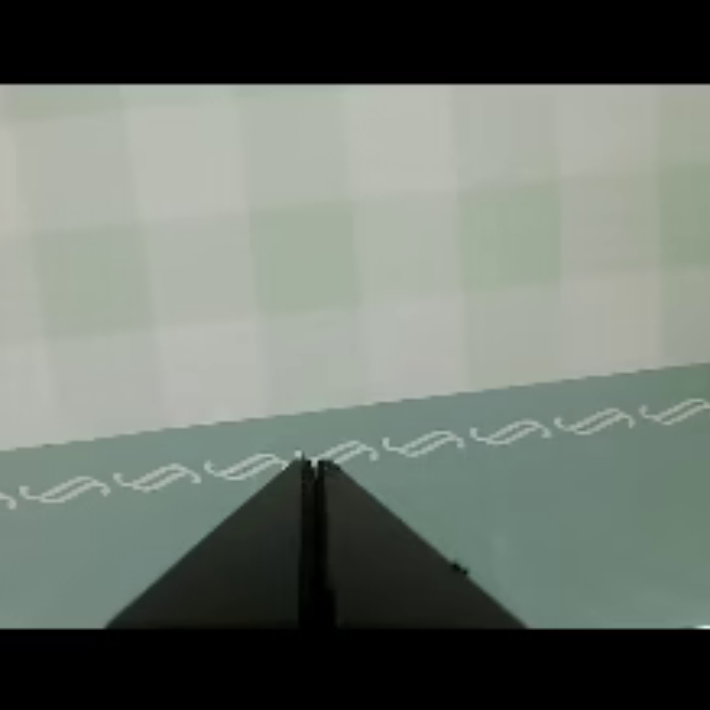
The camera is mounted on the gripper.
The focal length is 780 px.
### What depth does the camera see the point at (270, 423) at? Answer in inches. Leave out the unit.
11.9

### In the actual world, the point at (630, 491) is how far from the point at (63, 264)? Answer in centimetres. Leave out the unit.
24.1

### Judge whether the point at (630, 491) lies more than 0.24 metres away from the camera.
Yes.

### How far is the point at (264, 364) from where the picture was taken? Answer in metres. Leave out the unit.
0.298

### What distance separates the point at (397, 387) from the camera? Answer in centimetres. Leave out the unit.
30.5

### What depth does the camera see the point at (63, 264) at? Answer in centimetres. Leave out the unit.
28.5

